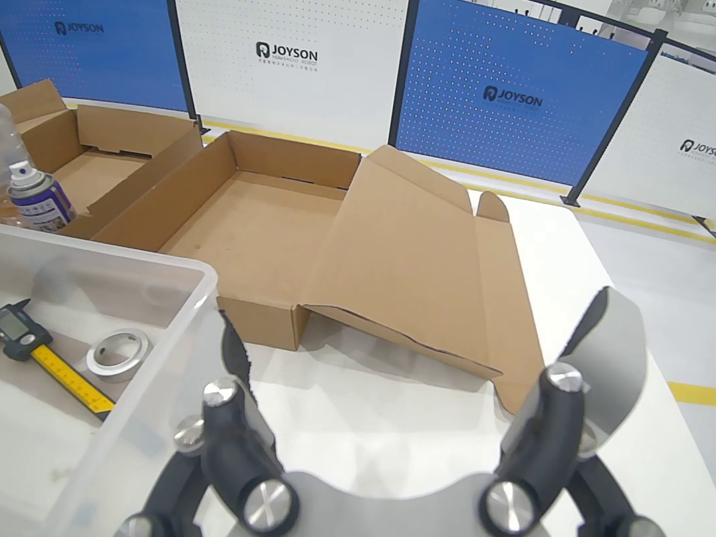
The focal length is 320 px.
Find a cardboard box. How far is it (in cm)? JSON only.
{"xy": [394, 258], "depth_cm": 36.0}
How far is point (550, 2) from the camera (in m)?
1.791
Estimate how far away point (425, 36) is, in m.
1.884
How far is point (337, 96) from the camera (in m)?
2.175
